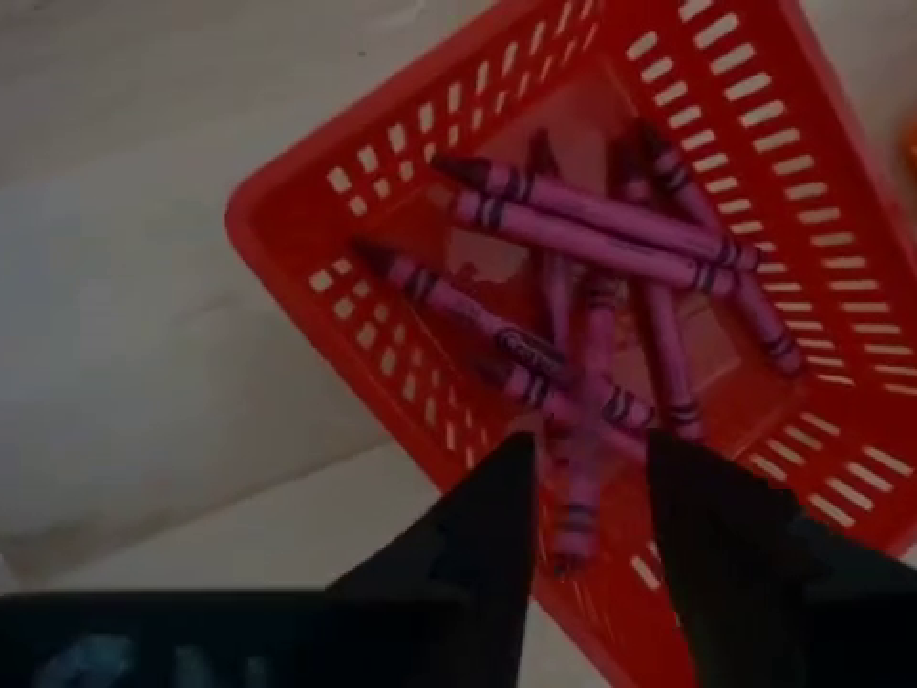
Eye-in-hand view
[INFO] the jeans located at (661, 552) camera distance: not visible
